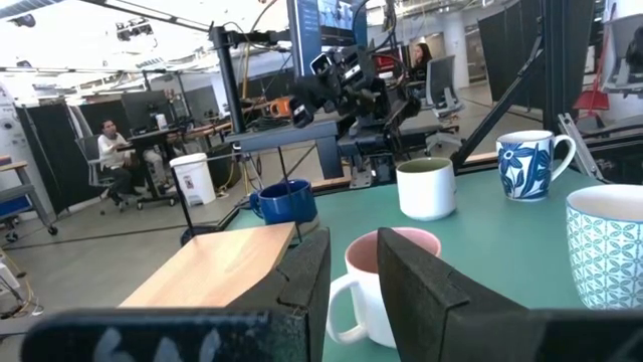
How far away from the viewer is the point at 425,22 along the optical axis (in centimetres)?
427.7

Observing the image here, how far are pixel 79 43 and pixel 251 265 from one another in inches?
241.34

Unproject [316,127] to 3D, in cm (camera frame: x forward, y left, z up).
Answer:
(118.3, 2.7, 20.7)

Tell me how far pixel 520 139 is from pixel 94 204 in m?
5.922

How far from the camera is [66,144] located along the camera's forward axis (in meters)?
4.673

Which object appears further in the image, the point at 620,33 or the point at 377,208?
the point at 620,33

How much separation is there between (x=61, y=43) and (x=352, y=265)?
638.8 cm

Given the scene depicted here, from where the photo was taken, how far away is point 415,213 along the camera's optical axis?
571 millimetres

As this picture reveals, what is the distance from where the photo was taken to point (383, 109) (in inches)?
27.50

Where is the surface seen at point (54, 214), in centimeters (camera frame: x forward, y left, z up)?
(456.6, 382.7, -43.1)

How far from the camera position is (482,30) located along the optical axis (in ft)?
14.488

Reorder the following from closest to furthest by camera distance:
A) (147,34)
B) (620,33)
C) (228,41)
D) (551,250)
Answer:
(551,250) < (228,41) < (620,33) < (147,34)

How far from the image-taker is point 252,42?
4.122 feet

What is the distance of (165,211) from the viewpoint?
416.2cm

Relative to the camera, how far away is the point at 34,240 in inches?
162.49

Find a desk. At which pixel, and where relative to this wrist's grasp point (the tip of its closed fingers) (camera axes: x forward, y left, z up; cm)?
[151, 134], offset (432.9, 238.7, 70.5)

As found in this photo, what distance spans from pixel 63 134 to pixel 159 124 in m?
1.373

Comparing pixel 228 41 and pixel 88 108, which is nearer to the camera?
pixel 228 41
